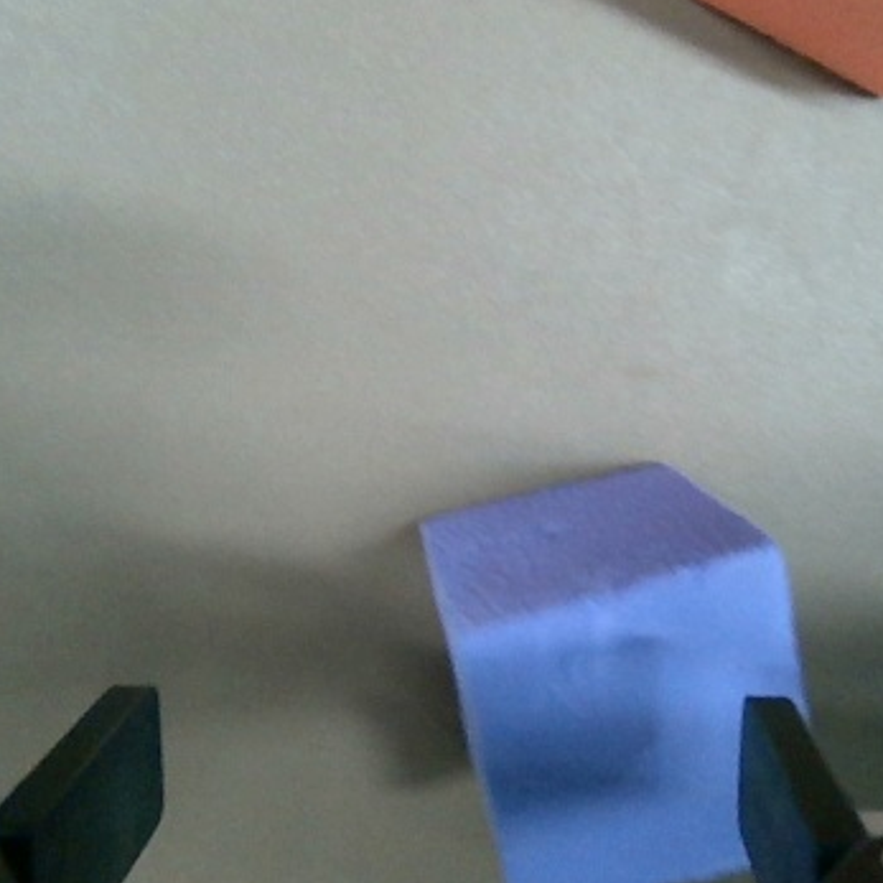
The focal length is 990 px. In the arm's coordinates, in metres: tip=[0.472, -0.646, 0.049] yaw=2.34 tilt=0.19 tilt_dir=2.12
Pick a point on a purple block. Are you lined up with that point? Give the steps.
Purple block: pixel (611, 718)
Going straight down, the gripper lands at: (419, 618)
Gap right in the image ≈ 0.026 m
Gap up in the image ≈ 0.005 m (as if seen from straight overhead; perspective puts the point's pixel below the landing spot)
Image right, in the arm's axes = (cos(yaw), sin(yaw)) = (cos(2.34), sin(2.34)) = (-0.696, 0.718)
Image up, in the arm's axes = (-sin(yaw), cos(yaw)) = (-0.718, -0.696)
Move = gap right * image right + gap up * image up = 0.026 * (-0.696, 0.718) + 0.005 * (-0.718, -0.696) = (-0.022, 0.015) m
Goal = tip + move = (0.472, -0.646) + (-0.022, 0.015) = (0.450, -0.631) m
Length of the move = sqrt((-0.022)^2 + 0.015^2) = 0.027 m
Lined up (within 0.02 m)? 0.027 >= 0.02, so no
